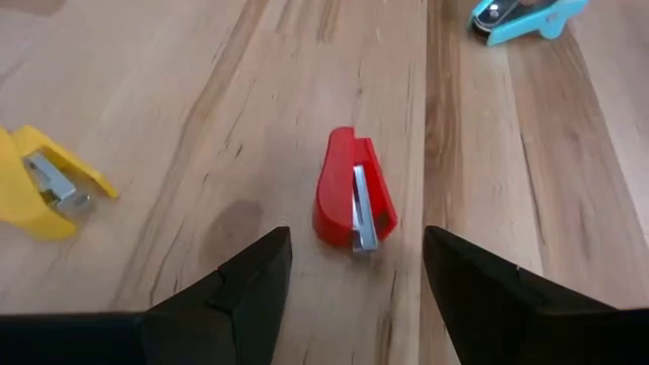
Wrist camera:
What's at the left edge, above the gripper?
It is a yellow stapler with a metal part, partly out of view.
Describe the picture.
A black two-fingered gripper faces a small red stapler on a wooden surface, with a yellow stapler at the left and a light blue object at the top right.
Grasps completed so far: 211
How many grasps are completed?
211 grasps have been completed.
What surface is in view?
It is a light wooden surface with darker brown streaks.
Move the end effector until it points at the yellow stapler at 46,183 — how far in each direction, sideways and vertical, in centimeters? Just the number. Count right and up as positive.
-9.9, +2.0
